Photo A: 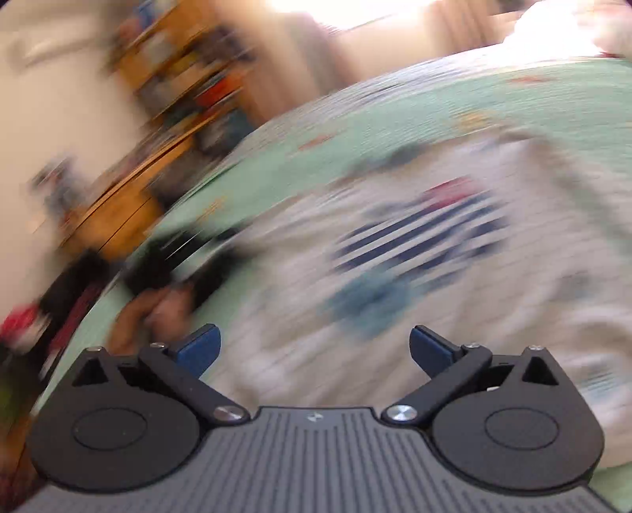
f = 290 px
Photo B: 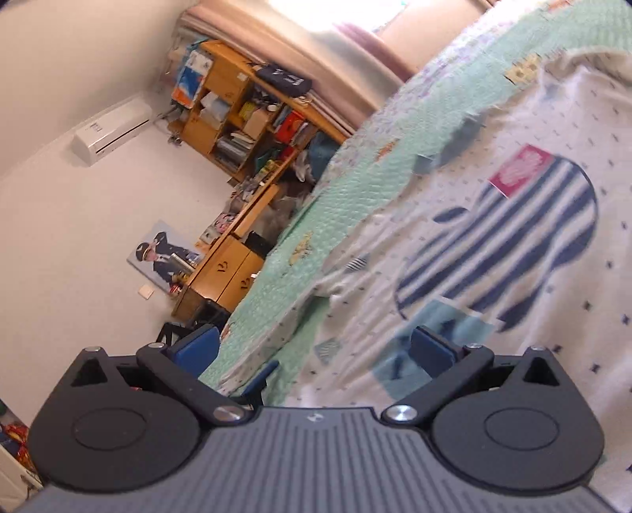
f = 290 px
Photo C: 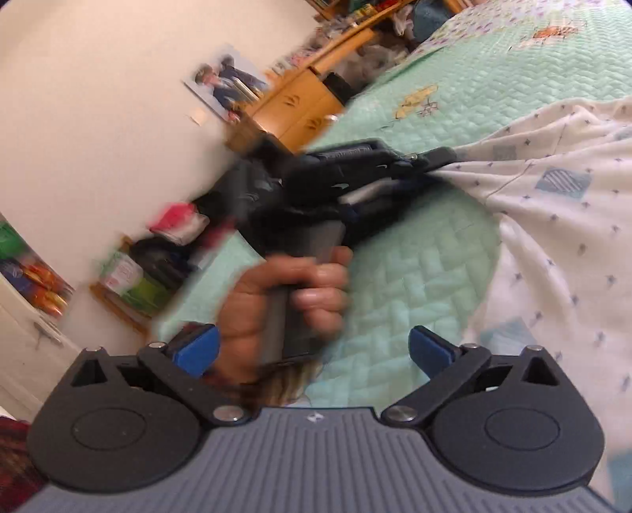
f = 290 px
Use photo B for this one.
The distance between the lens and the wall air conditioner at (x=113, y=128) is 1.890 m.
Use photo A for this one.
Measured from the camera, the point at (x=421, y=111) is 0.548 m away.
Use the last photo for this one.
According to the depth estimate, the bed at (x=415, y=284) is 0.178 m from the camera.
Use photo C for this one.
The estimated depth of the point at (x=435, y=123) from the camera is 0.326 m.
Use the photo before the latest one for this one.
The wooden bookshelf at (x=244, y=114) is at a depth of 2.264 m.
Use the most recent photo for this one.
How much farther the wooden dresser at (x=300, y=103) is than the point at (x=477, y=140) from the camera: 1.085 m.
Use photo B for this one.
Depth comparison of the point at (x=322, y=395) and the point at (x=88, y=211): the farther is the point at (x=88, y=211).
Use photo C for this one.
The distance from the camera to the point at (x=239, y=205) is 0.242 m.
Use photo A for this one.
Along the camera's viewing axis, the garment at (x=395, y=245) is 0.268 m out.
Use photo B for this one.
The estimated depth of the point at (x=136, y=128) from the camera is 2.154 m.
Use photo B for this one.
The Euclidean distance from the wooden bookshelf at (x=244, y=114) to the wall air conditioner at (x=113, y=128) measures 1.189 m.
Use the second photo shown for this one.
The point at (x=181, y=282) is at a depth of 1.833 m.
